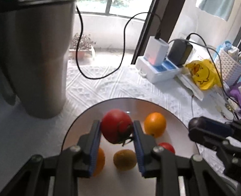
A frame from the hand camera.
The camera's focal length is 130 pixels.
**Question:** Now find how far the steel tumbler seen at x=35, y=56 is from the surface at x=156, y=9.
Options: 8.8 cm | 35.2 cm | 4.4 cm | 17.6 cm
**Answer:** 35.2 cm

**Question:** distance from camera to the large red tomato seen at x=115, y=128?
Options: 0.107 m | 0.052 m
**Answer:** 0.107 m

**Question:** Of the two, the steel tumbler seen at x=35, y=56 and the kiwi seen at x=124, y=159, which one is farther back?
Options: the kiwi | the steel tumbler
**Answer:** the kiwi

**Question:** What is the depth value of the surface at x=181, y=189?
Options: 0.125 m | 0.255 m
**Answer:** 0.125 m

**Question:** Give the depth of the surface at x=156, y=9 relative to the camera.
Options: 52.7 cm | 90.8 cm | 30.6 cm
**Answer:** 30.6 cm

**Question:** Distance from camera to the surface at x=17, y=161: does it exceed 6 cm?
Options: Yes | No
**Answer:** Yes

